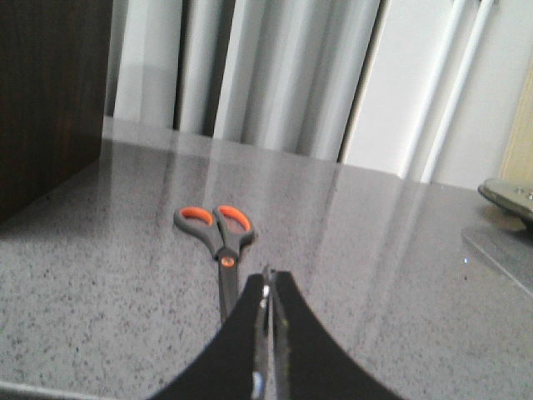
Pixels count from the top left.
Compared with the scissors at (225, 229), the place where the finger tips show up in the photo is lower.
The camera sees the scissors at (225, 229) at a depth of 396 mm.
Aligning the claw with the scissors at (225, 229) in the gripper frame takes 40 mm to the left and 103 mm down.
